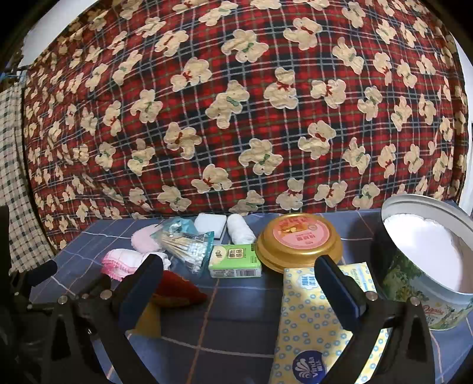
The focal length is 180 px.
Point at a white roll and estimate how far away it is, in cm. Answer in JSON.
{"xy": [240, 234], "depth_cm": 29.1}
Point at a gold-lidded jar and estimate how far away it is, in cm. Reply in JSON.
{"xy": [293, 240], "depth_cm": 21.6}
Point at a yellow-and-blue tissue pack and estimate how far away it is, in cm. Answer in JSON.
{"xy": [312, 339], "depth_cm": 9.6}
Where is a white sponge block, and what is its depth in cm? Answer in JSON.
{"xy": [206, 221], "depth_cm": 32.7}
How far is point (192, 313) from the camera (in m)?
0.18
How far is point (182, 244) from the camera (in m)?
0.26
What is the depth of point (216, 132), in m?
0.30
